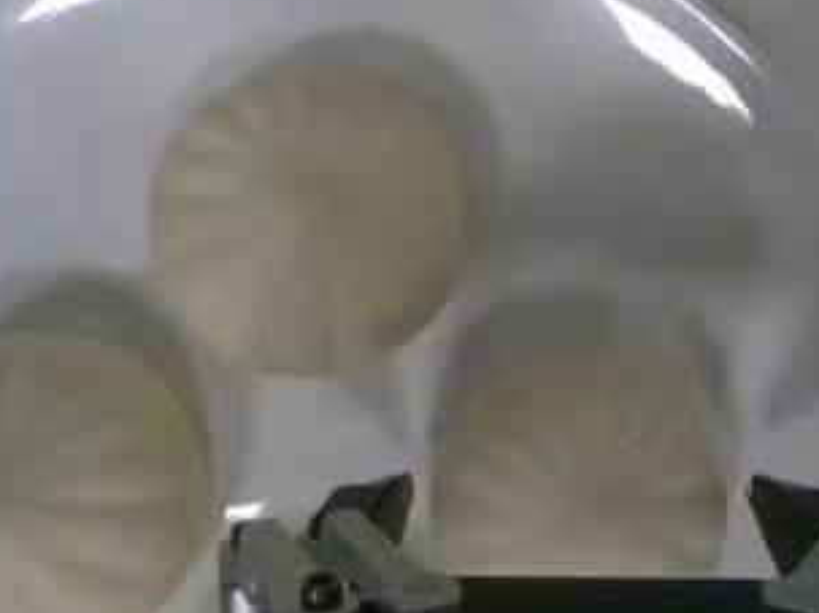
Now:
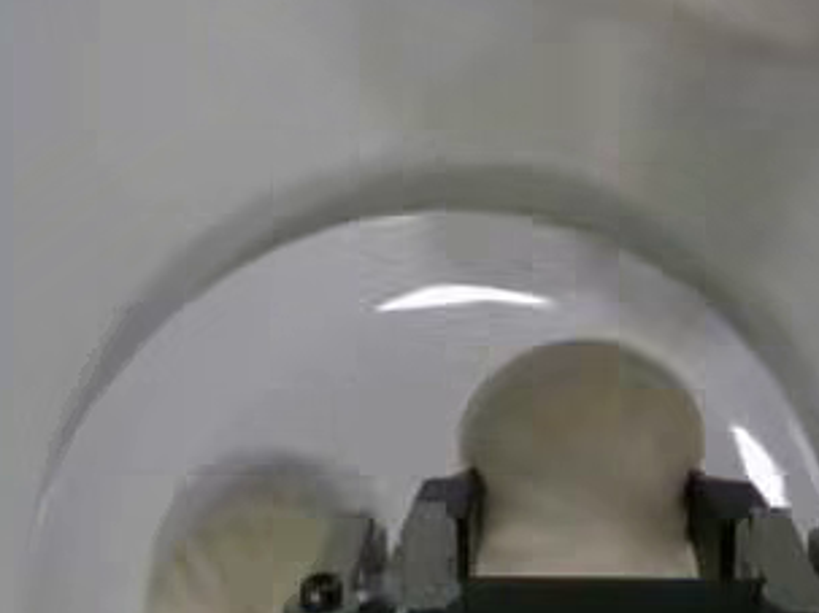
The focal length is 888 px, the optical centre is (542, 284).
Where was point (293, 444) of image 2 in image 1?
[92, 267]
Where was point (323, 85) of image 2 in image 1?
out of view
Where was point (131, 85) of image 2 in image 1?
out of view
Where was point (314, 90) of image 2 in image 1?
out of view
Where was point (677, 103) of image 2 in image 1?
out of view
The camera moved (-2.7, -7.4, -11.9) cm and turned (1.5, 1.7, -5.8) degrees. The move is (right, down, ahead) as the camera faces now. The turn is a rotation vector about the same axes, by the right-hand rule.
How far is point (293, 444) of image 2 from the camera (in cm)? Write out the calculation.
Same point in image 1: (92, 267)
Lens distortion: small
Without the rotation = (92, 267) rotated by (-1.5, -1.7, 5.8) degrees = (62, 243)
Disparity in x = 62 - 293 = -231 px
Pixels from centre = 62 - 542 = -480 px
Depth = (focal length * move right - pixels from centre * move ahead) / disparity = (888 * (-2.7) - (-480) * (-11.9)) / (-231) = (-2397.6 - 5712) / (-231) = -8109.6 / (-231) = 35.1 cm
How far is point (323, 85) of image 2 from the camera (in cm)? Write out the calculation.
Same point in image 1: out of view, so can't triangulate
Depth ~ 36.1 cm
